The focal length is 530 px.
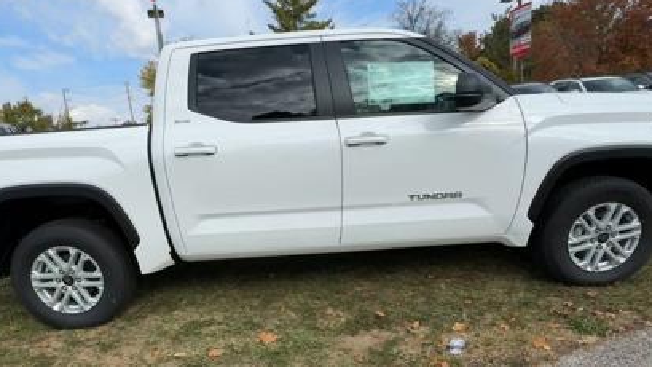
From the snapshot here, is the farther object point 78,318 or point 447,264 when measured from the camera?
point 447,264

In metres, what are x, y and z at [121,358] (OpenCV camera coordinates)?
(-1.24, 1.06, 3.10)

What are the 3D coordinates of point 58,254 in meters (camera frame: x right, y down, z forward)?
(-1.79, 0.47, 3.44)

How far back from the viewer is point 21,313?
3885 millimetres

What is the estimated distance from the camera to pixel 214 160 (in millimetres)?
3297

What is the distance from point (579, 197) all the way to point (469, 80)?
1.09 m

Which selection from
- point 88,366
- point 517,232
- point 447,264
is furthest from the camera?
point 447,264

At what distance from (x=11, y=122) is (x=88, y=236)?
5963cm

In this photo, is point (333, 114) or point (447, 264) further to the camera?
point (447, 264)

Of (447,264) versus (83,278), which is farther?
(447,264)

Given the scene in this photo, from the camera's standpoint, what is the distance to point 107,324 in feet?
11.6

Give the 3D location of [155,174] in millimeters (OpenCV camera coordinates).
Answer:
(-1074, -54, 3303)

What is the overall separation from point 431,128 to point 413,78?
0.37m

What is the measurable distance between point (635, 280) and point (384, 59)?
237cm

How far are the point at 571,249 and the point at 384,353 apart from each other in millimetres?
1602

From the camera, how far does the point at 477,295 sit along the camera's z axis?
367 cm

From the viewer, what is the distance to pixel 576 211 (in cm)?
361

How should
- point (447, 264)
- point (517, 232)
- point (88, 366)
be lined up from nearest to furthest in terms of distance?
point (88, 366) < point (517, 232) < point (447, 264)

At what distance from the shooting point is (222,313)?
3.62 metres

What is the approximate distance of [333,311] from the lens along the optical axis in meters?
3.54

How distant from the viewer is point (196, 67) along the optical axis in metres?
3.51

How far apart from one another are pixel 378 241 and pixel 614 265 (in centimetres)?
168

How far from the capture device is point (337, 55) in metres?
3.54
